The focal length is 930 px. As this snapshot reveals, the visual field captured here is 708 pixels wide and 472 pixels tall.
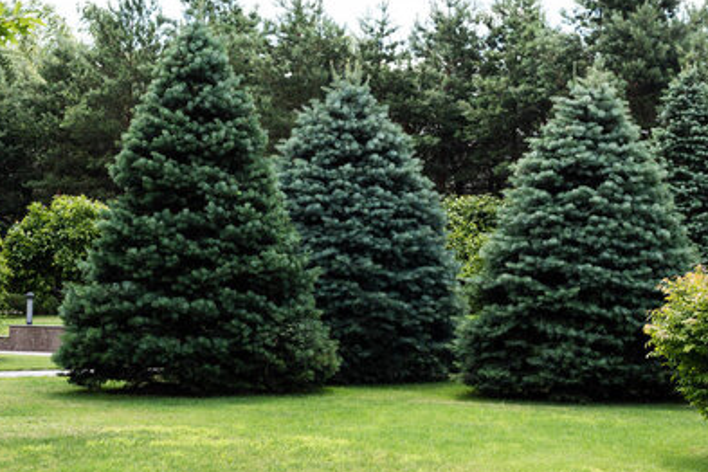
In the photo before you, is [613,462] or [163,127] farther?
[163,127]

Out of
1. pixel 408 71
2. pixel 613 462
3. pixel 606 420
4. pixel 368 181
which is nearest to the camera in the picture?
pixel 613 462

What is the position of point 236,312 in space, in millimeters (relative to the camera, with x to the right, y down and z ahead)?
(-1649, 1081, 13182)

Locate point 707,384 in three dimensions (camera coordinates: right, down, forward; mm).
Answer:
(3183, 1341, 8209)

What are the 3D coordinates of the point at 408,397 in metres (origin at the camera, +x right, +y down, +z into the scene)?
(0.79, 2.36, 13.53)

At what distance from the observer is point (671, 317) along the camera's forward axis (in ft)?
27.6

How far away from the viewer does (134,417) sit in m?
10.8

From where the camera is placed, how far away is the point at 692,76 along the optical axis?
19.9 metres

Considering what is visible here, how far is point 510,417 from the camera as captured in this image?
36.2 ft

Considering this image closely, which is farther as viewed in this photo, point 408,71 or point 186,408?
point 408,71

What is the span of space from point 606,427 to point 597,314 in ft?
9.59

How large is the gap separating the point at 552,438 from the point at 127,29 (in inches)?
1366

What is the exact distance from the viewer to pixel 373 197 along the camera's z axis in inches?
628

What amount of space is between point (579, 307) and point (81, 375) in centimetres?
717

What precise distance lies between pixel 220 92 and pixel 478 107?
21.4 metres

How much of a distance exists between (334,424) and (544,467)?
321 cm

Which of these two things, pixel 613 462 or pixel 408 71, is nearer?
pixel 613 462

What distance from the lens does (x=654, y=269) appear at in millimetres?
13382

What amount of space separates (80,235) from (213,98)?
16089 millimetres

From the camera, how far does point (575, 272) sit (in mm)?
13139

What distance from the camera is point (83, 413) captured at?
36.5 ft

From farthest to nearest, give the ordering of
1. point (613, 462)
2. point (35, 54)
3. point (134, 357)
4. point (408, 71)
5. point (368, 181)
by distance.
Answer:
point (35, 54) > point (408, 71) > point (368, 181) > point (134, 357) > point (613, 462)

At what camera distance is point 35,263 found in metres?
29.7
